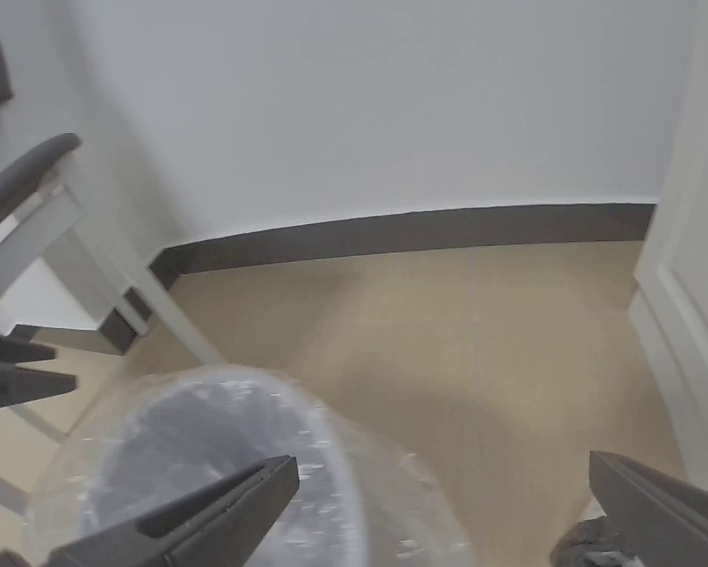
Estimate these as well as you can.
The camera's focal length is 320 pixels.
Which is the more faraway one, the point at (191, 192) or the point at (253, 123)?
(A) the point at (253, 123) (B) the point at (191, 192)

(B) the point at (191, 192)

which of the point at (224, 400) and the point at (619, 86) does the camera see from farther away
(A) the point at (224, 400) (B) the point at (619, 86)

(B) the point at (619, 86)

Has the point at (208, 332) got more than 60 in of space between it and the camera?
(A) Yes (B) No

(B) No

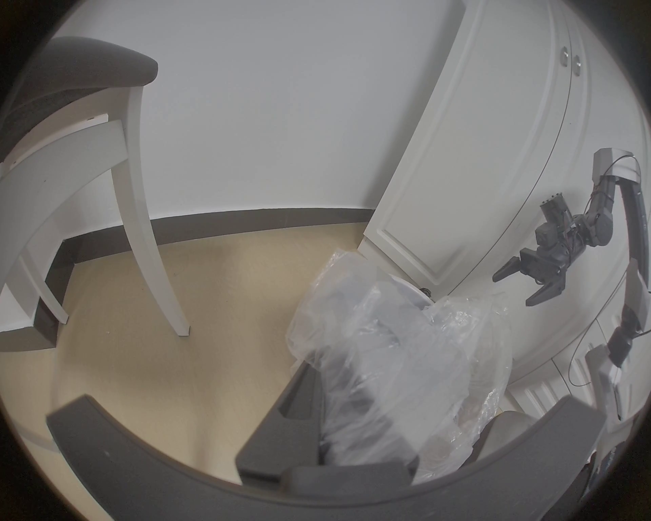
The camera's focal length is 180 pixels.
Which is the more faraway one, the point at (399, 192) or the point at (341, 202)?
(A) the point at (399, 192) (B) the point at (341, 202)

(B) the point at (341, 202)

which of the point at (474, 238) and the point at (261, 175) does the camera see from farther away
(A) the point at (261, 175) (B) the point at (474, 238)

(A) the point at (261, 175)

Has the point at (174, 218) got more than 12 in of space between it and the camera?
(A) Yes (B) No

(A) Yes

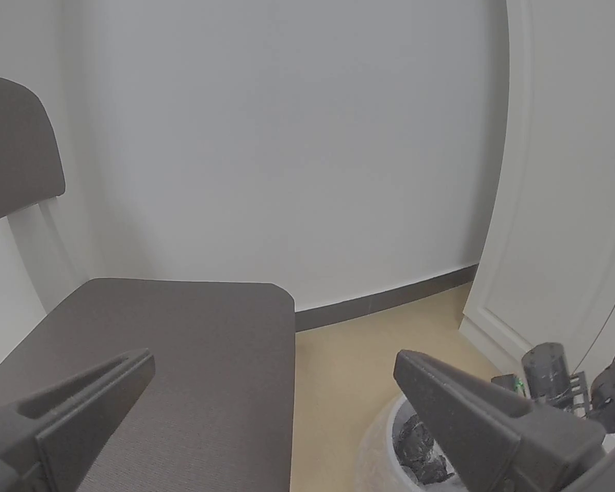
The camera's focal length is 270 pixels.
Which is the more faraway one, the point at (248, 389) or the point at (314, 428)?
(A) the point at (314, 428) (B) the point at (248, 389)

(A) the point at (314, 428)

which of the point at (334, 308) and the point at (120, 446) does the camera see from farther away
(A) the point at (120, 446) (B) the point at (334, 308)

(B) the point at (334, 308)

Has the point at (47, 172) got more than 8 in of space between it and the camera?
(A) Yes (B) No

(A) Yes

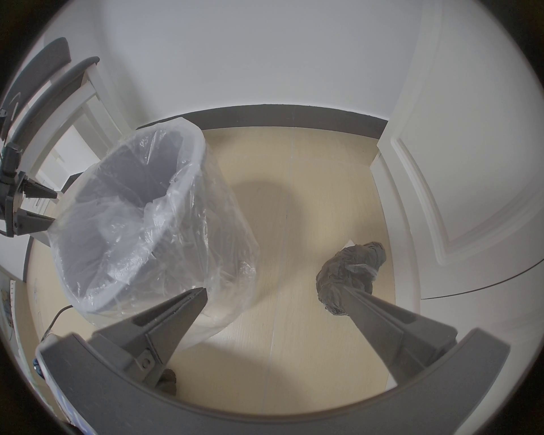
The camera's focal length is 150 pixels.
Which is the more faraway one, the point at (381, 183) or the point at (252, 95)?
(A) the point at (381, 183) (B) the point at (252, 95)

(B) the point at (252, 95)

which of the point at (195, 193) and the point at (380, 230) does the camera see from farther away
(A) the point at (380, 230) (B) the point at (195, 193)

(A) the point at (380, 230)

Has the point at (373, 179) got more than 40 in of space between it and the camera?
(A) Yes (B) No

(B) No

